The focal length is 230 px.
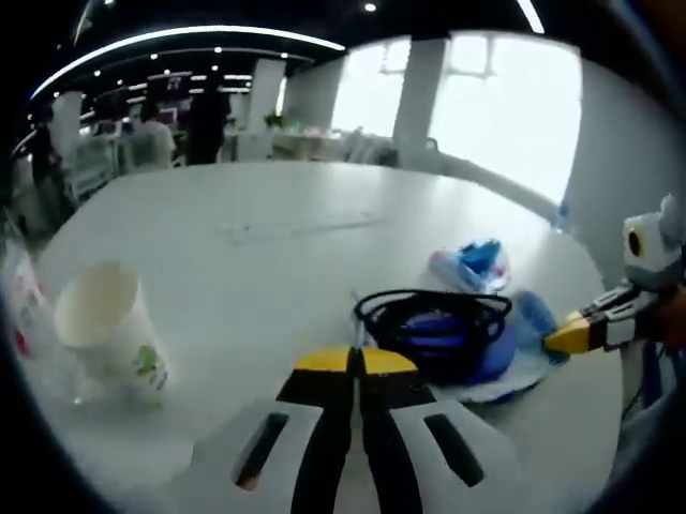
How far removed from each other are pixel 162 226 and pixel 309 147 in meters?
3.153

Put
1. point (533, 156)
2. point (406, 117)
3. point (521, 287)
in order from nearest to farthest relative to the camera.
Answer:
point (521, 287)
point (533, 156)
point (406, 117)

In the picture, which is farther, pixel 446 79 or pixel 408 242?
pixel 446 79

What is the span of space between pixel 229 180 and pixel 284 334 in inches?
19.87

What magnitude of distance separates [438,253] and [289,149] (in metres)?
3.334

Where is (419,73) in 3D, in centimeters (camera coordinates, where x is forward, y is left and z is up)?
(222.8, -88.9, 234.0)

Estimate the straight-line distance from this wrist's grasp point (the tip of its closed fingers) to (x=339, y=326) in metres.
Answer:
0.070

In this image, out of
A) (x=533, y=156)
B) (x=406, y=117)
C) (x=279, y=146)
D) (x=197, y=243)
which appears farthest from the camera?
(x=279, y=146)

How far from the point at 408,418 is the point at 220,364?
0.140 meters

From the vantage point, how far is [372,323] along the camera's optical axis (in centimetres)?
15.6

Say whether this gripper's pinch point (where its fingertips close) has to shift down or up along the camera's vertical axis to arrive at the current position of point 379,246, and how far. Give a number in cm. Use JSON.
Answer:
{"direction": "up", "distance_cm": 5.6}

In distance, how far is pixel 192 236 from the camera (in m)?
0.264

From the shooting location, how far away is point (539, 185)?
1526 millimetres

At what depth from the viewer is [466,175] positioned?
2.145 metres

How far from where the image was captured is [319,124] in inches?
166.99

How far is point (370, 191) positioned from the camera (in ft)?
2.046

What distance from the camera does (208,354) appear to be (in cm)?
13.4

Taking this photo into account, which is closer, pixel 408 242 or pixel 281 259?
pixel 281 259

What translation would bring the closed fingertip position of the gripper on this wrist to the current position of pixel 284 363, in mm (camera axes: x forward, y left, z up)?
(23, 47, -33)

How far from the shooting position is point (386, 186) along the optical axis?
71.5 centimetres

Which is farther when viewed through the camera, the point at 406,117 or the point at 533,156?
the point at 406,117

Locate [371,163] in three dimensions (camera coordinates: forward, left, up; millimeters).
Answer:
(2219, -198, 900)

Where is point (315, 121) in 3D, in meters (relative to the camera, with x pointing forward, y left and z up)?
(4.315, 0.789, 2.794)

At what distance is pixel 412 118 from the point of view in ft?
8.326

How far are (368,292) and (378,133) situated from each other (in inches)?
137.46

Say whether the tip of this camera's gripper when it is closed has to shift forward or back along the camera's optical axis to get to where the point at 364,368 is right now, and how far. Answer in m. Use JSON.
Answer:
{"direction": "back", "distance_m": 0.034}

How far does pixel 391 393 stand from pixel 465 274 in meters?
0.237
